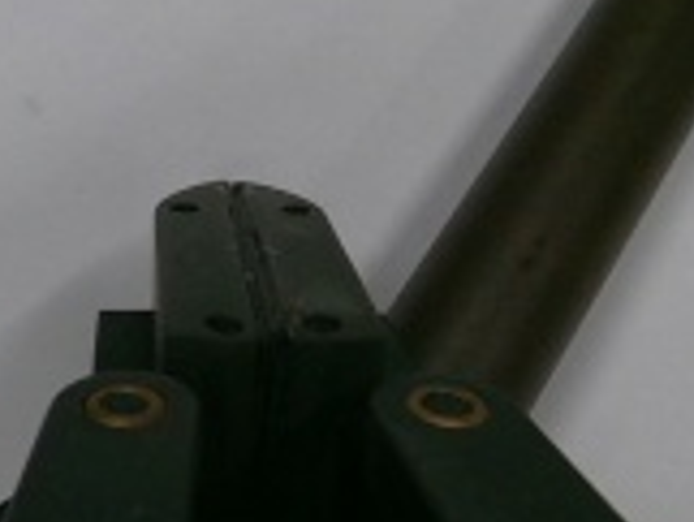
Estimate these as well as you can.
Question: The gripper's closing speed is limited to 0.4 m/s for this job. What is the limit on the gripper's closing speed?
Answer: 0.4 m/s

Question: Which is at less depth: the spot at (588, 114) or the spot at (256, 489)? Tell me briefly.
Answer: Should be the spot at (256, 489).

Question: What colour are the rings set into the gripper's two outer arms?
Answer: Brass or gold

Question: Depth reading at the spot at (230, 49)? Roughly is fine. Tell me briefly.
Answer: 13 centimeters.

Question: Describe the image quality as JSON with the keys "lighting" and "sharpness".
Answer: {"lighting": "dim", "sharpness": "blurry"}

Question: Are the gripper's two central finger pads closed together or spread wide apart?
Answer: The two pads are closed together, with only a thin seam between them.

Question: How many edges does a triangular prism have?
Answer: Nine edges

Question: The spot at (96, 71) or the spot at (290, 360): which one is farther away from the camera? Tell me briefly.
Answer: I think the spot at (96, 71).

